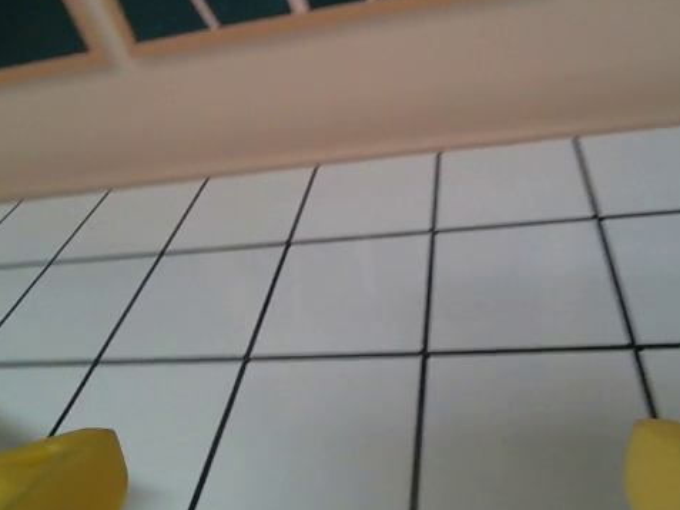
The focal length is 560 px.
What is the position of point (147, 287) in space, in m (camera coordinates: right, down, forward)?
(-0.132, 0.022, 0.392)

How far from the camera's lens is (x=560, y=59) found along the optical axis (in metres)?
0.400

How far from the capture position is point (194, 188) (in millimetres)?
483

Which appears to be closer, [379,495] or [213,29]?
[379,495]

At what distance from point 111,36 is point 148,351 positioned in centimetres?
27.2

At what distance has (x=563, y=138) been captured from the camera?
409 mm

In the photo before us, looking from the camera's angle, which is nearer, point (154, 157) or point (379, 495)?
point (379, 495)

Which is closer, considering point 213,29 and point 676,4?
point 676,4

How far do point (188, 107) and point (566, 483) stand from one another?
0.408m

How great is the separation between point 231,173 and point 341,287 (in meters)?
0.194

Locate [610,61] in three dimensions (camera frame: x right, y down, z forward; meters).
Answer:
(0.195, -0.139, 0.394)

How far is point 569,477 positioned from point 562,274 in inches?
4.73

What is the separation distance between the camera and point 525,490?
224 millimetres

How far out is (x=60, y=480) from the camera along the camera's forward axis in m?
0.079

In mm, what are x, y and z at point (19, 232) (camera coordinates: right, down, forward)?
(-280, -19, 498)

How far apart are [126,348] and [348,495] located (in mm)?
177

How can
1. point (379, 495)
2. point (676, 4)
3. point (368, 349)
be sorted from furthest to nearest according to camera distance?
point (676, 4), point (368, 349), point (379, 495)

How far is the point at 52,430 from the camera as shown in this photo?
311 millimetres

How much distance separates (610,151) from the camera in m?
0.382

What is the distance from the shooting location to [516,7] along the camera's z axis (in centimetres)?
38.5

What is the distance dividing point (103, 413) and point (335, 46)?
301 millimetres

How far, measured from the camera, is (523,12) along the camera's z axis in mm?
386

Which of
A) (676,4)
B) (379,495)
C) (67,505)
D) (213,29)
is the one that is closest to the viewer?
(67,505)
